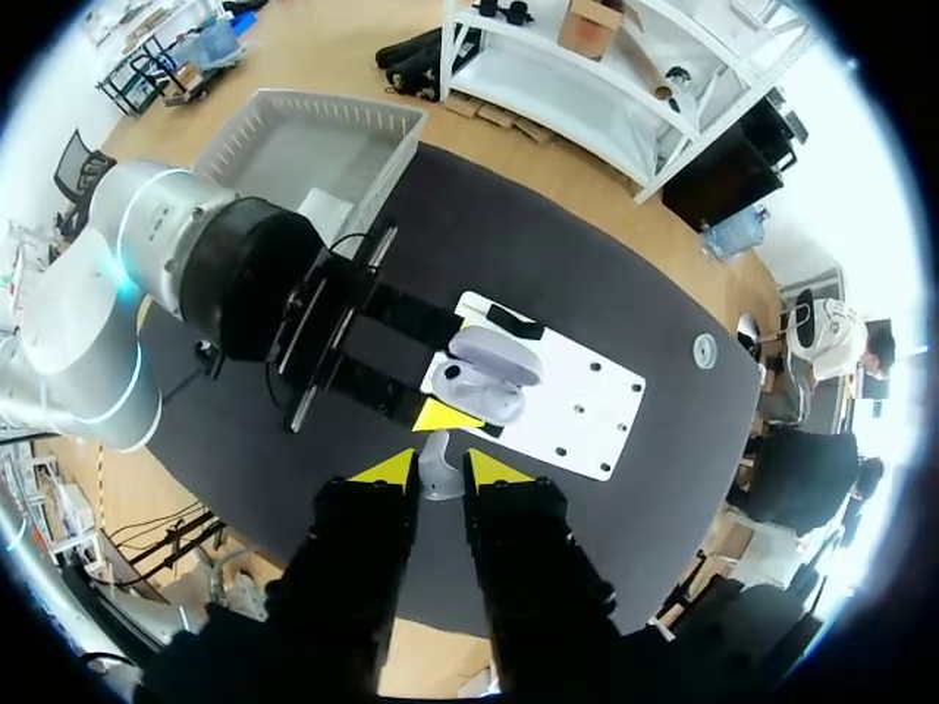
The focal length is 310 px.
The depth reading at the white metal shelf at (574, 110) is 1133 millimeters.
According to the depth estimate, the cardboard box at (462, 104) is 1218 millimeters from the camera.
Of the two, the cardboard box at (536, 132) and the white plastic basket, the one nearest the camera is the white plastic basket.
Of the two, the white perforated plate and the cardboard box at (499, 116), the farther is the cardboard box.
